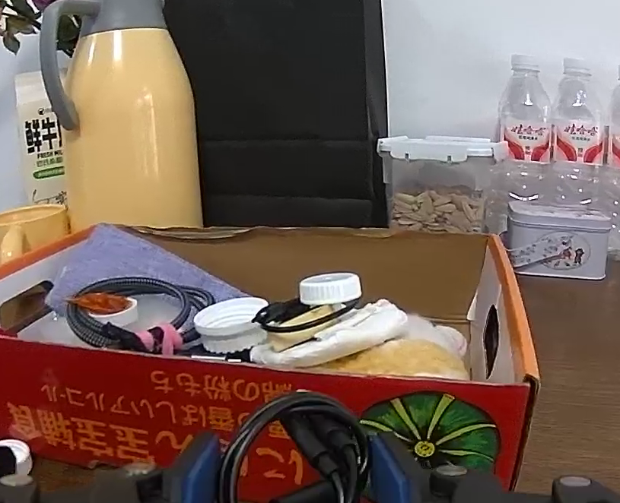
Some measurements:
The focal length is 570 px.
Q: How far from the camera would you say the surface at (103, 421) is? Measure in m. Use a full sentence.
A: The distance from the camera to the surface at (103, 421) is 0.233 m.
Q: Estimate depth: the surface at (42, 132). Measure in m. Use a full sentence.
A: Measured from the camera, the surface at (42, 132) is 0.615 m away.
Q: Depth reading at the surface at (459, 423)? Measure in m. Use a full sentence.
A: The surface at (459, 423) sits 0.192 m from the camera.
